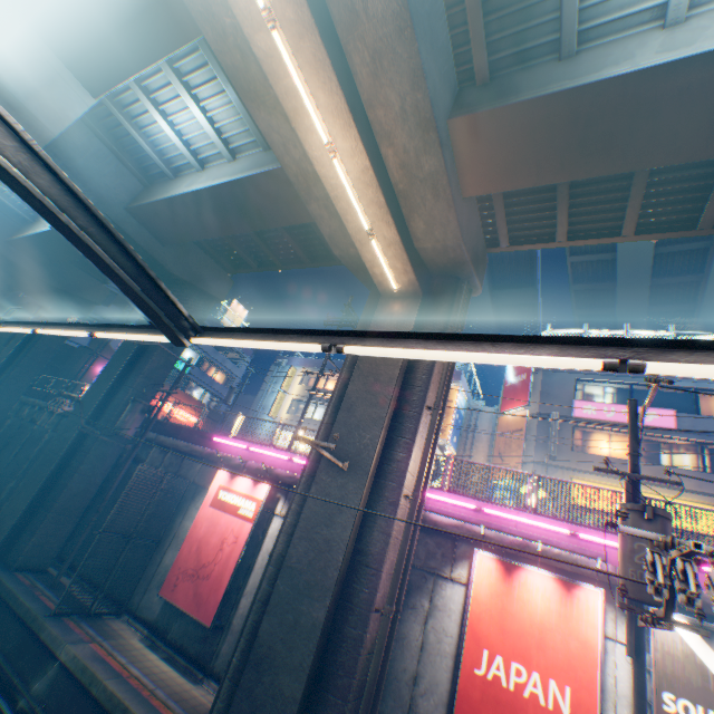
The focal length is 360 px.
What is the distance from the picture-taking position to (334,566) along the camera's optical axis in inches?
326

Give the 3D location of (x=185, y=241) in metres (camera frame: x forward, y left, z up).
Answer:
(16.05, 7.70, 5.19)

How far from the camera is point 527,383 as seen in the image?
23156 millimetres

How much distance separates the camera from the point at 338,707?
7211 mm

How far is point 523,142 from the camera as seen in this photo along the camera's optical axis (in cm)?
824

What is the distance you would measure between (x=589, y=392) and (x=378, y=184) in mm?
19626

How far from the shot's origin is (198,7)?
7.23m

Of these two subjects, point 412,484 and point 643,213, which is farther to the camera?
point 643,213

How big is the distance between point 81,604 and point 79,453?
20.0 feet

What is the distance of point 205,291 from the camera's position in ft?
62.4

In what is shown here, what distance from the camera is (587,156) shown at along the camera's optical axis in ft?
26.5

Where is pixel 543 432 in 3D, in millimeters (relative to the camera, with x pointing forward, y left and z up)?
(20750, -10861, -4377)

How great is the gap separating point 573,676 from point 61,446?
19.2m

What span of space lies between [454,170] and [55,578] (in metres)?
19.3

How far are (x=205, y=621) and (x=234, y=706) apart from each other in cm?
396

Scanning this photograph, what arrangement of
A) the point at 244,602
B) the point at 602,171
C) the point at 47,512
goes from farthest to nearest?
the point at 47,512
the point at 244,602
the point at 602,171

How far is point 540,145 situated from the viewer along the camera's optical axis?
819cm

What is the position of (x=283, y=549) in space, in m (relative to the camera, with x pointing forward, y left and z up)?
(9.38, 1.92, -5.06)

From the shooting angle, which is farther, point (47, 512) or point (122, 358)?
point (122, 358)

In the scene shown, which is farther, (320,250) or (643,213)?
(320,250)

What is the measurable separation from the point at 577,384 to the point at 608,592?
644 inches

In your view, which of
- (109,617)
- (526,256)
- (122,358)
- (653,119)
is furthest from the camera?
(526,256)

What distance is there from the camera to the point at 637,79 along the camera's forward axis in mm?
6715
